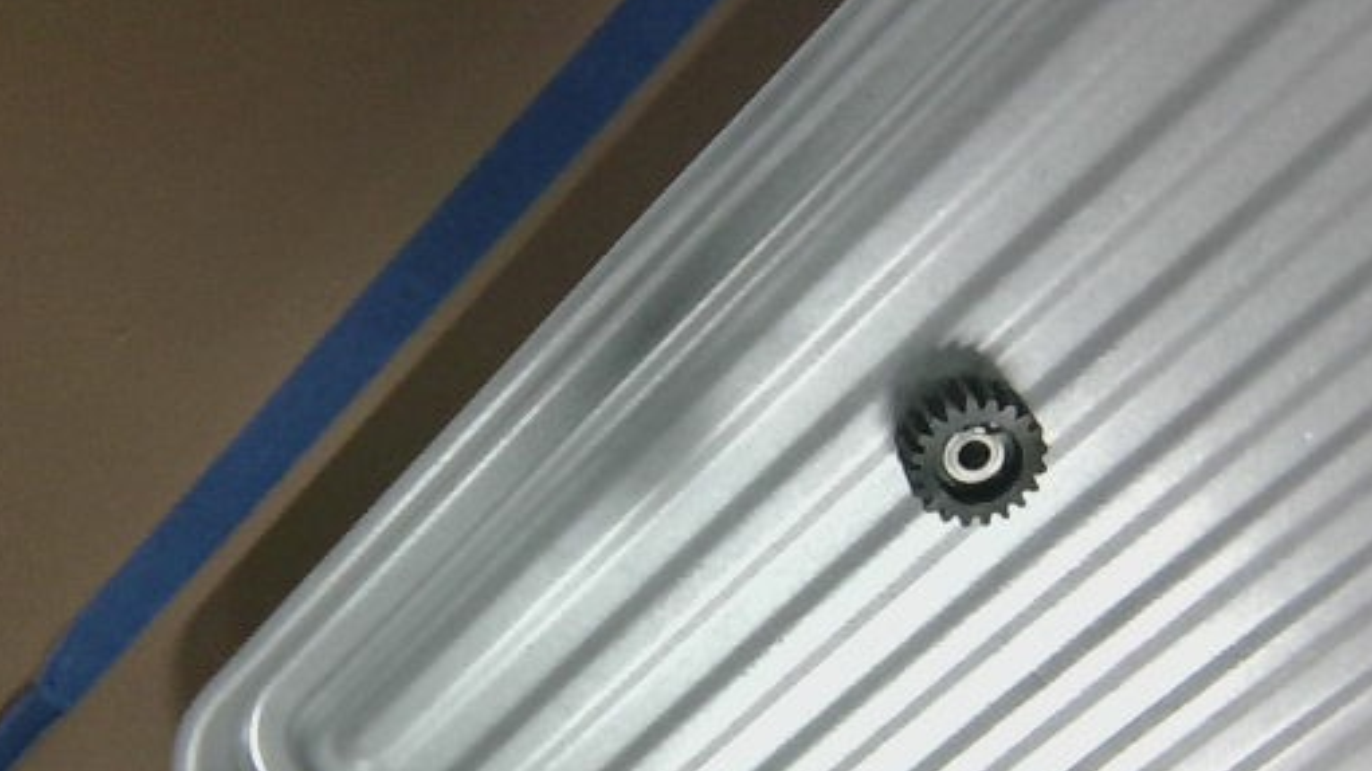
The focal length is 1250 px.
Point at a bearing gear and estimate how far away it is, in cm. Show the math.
Position in the image: (970, 441)
Edge pixels: (913, 492), (1027, 410)
Span in the image = √((1027 - 913)² + (492 - 410)²) = 140 px
Actual span ≈ 2.1 cm
Depth = focal length · actual span / span in the image = 1250 · 2.1 / 140 = 18.8 cm
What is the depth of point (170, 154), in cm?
18.8
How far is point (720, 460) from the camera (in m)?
0.203
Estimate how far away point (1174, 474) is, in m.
0.202
